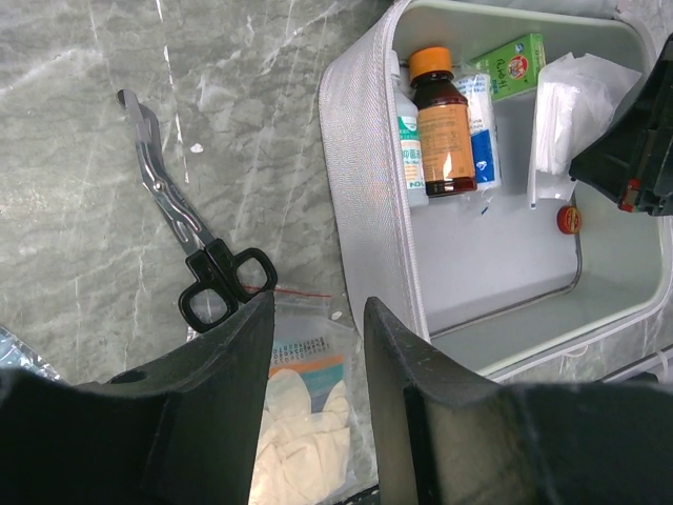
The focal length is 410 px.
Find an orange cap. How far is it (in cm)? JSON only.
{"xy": [433, 58], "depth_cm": 27.4}
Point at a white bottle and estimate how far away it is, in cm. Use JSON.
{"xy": [407, 110], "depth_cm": 24.8}
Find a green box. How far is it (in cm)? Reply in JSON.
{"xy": [512, 65], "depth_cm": 29.3}
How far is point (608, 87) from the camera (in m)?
0.32
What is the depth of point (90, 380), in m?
0.23
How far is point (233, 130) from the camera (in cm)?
25.8
